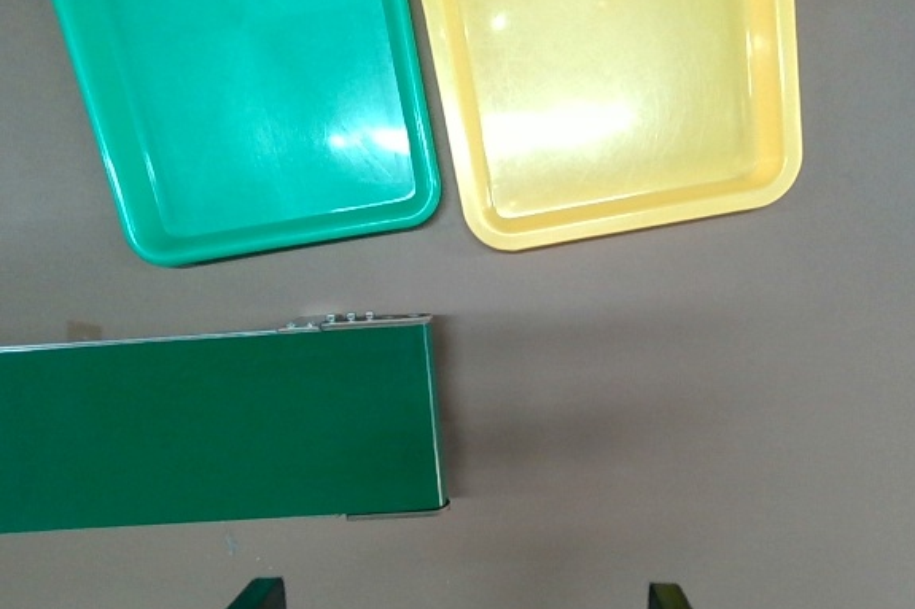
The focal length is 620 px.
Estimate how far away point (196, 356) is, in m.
0.459
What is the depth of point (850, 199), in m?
0.505
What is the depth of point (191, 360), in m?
0.460
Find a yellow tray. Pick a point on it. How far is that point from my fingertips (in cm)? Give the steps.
Where the fingertips would meet: pixel (472, 598), depth ≈ 16.4 cm
Yellow tray: pixel (610, 110), depth ≈ 48.5 cm
Forward = object depth − fingertip depth = 48.5 − 16.4 = 32.1 cm
Right of the fingertips ≈ 8.8 cm
Down from the fingertips ≈ -26.9 cm
Straight-line distance = √(forward² + right² + down²) = √(32.1² + 8.8² + (-26.9)²) = 42.8 cm
